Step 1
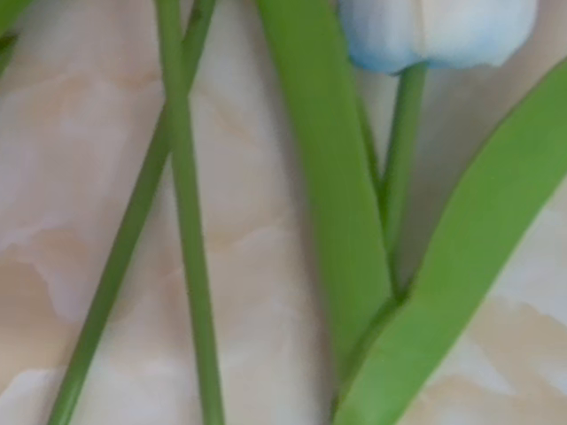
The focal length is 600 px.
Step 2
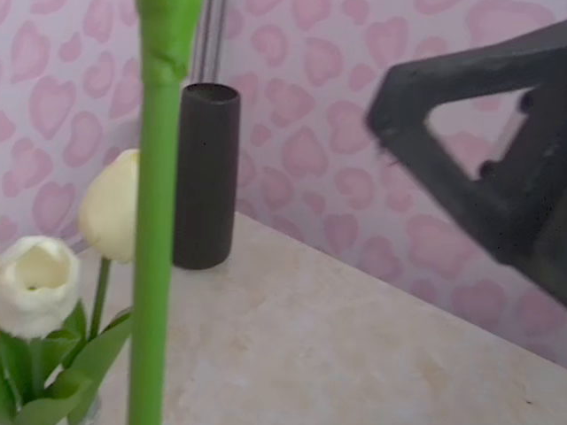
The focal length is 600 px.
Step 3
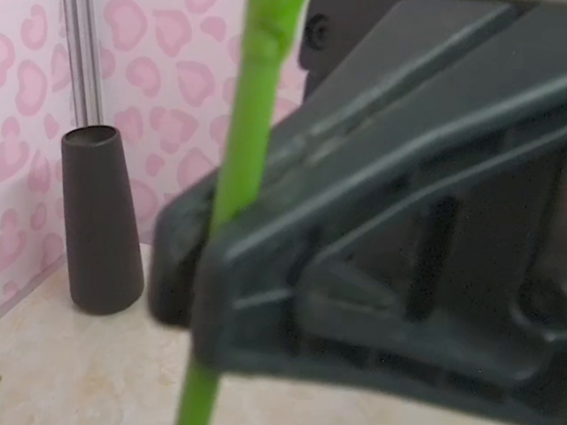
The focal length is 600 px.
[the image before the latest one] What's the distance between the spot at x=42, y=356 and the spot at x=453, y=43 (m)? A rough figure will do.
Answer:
It's about 0.65 metres.
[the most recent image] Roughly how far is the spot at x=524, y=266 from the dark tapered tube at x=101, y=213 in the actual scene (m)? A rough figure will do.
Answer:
Estimated: 0.63 metres.
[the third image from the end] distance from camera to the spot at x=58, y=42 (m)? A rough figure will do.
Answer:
It's 0.13 metres away.
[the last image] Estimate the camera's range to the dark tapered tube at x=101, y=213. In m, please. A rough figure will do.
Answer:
Depth: 0.68 metres.
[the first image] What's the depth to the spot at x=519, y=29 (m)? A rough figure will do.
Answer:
0.12 metres, roughly.
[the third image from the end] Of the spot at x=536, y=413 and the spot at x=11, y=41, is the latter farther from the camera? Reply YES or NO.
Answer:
NO
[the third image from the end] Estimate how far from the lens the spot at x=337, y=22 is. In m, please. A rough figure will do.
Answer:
It's about 0.12 metres away.
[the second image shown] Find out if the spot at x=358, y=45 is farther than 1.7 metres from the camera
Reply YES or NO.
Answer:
NO
